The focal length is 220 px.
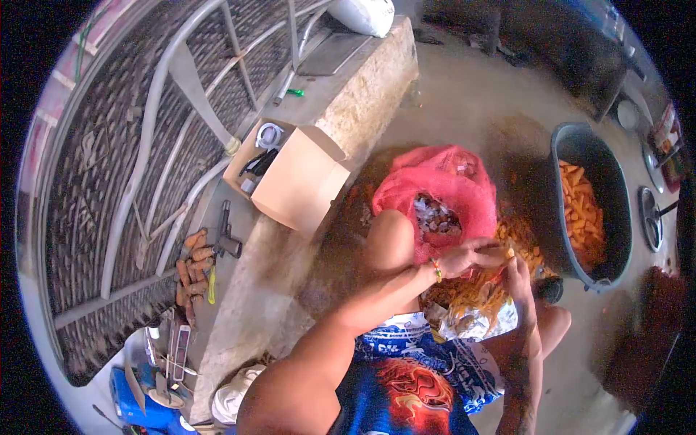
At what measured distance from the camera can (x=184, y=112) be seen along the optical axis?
1.198ft

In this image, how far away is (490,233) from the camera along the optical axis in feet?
2.08

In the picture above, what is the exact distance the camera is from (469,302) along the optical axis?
722mm

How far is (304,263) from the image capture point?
3.114 feet

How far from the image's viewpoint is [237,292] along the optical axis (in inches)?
27.52

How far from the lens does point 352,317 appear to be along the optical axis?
38.6 cm

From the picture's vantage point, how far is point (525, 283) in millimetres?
363

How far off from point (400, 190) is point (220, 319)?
2.577ft

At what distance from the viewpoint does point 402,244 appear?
49.0 cm

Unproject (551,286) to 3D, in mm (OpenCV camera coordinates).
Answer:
(900, 271, 697)

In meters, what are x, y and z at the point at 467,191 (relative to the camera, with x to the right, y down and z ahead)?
(0.354, -0.118, 0.640)

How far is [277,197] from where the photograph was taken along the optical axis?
61.3 centimetres

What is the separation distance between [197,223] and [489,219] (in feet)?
3.41

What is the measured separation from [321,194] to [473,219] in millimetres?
506

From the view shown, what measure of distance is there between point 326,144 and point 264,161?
23.0cm

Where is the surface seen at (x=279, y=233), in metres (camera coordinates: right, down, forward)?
(-0.272, 0.017, 0.757)
